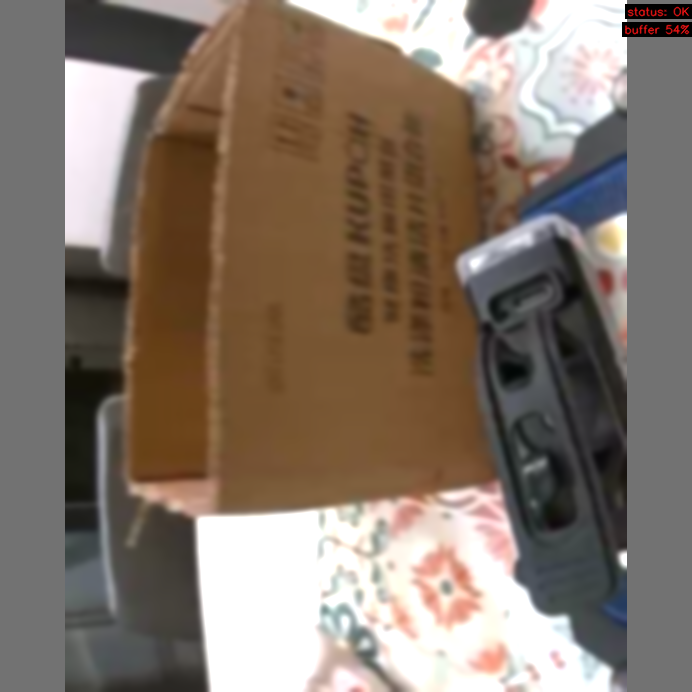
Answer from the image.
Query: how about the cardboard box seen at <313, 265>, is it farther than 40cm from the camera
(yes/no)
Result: No
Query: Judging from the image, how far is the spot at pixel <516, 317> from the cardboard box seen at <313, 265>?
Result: About 11.3cm
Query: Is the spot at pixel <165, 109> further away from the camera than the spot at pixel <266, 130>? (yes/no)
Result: Yes
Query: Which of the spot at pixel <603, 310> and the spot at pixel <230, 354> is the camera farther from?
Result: The spot at pixel <230, 354>
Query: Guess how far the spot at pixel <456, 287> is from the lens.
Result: About 24.8cm
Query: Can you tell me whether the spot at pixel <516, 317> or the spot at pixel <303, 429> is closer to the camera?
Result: The spot at pixel <516, 317>
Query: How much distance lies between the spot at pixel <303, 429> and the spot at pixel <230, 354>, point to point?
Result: About 3.8cm
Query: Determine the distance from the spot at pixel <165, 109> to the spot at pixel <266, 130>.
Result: About 14.3cm
